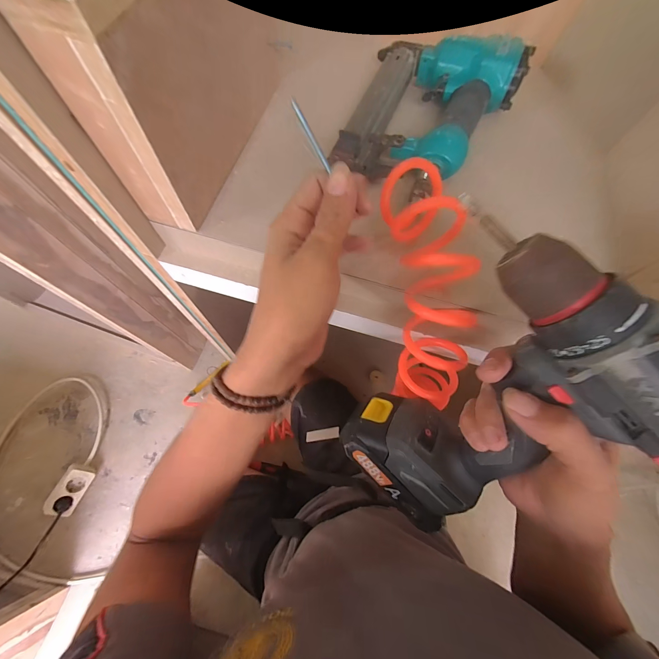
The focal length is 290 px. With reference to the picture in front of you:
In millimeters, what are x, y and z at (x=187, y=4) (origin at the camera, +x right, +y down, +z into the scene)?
(-95, -218, 195)

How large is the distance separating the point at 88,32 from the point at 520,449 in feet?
1.105

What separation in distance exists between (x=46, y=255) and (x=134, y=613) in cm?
43.2

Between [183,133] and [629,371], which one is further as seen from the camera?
[183,133]

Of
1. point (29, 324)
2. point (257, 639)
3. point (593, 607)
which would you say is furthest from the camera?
point (29, 324)

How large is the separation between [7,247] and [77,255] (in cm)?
8.6

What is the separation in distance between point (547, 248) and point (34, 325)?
1410mm

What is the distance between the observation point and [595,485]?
0.530 feet

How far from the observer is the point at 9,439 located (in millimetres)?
819

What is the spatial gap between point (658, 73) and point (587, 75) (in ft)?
0.280

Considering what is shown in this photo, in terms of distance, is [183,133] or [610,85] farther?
[610,85]

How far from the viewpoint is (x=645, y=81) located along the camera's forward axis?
326mm

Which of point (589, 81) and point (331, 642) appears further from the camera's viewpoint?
point (589, 81)

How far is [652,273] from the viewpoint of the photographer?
0.266 meters

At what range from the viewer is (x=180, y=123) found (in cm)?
21.8

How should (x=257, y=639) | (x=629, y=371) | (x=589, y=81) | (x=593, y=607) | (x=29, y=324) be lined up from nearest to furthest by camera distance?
(x=629, y=371) → (x=257, y=639) → (x=593, y=607) → (x=589, y=81) → (x=29, y=324)

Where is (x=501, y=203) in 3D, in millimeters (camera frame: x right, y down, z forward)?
(260, -191, 441)

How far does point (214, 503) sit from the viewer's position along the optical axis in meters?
0.261

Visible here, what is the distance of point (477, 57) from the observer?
12.88 inches

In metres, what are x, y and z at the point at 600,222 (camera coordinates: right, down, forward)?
(0.305, -0.120, 0.329)

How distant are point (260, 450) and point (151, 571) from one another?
1.844 ft

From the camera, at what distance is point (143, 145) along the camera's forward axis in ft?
0.643

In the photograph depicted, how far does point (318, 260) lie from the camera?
16.3cm
